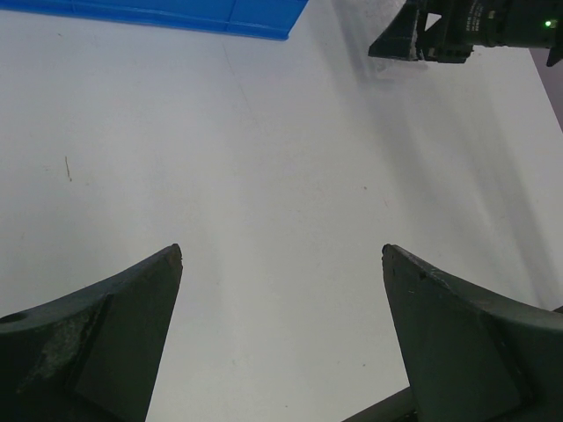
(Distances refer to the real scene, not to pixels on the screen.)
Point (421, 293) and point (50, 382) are 9.7 cm apart.
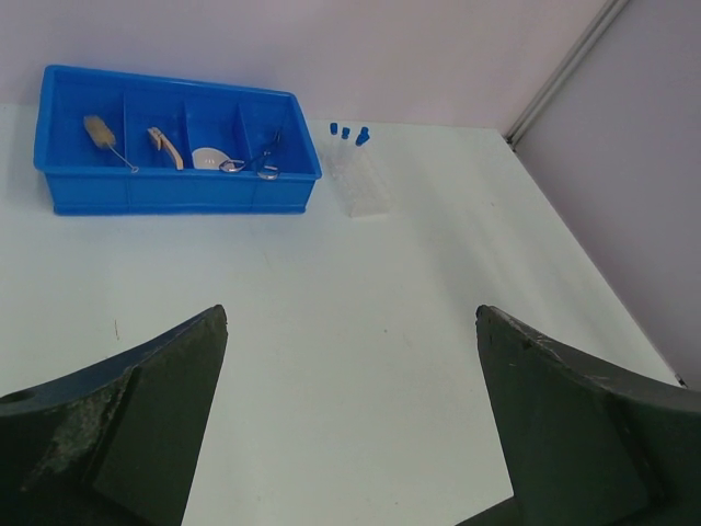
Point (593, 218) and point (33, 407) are 105.4 cm apart.
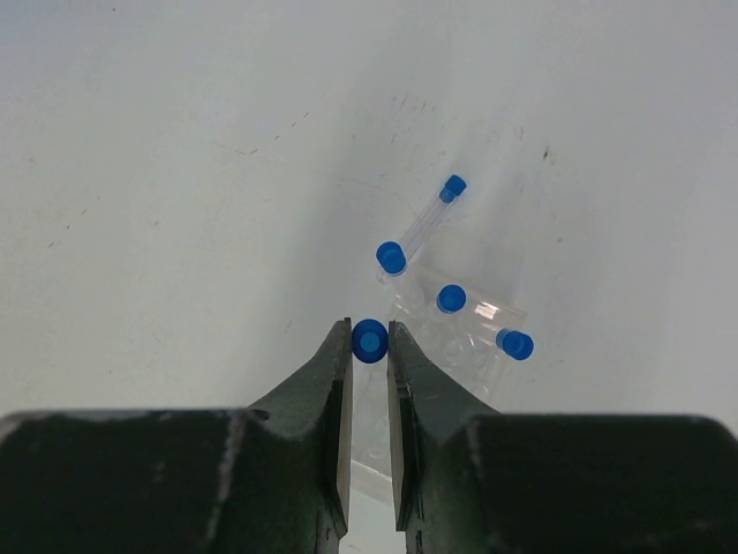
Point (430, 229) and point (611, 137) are 14.2 cm apart.
